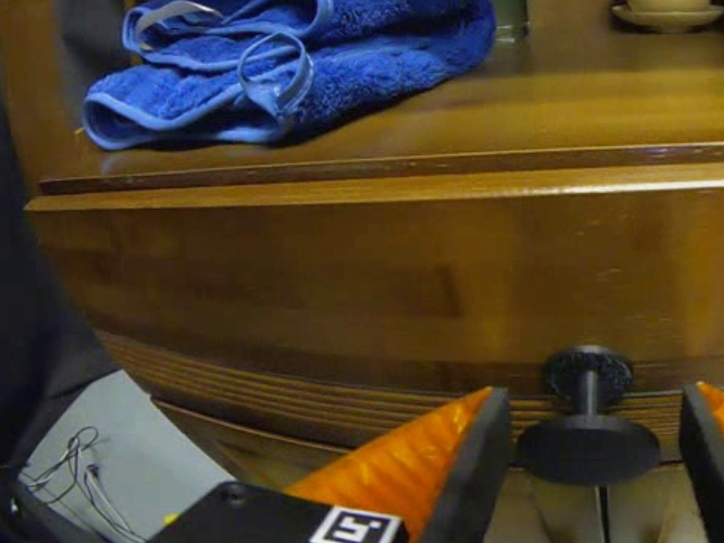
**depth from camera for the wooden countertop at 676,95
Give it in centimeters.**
Approximately 13.8 cm.

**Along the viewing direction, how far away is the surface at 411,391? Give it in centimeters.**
Approximately 16.8 cm.

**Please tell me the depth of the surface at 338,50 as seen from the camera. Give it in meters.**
Approximately 0.187 m.

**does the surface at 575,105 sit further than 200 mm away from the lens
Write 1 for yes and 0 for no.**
0

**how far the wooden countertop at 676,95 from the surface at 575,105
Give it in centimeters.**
Approximately 3.7 cm.

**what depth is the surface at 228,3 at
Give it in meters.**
Approximately 0.254 m.

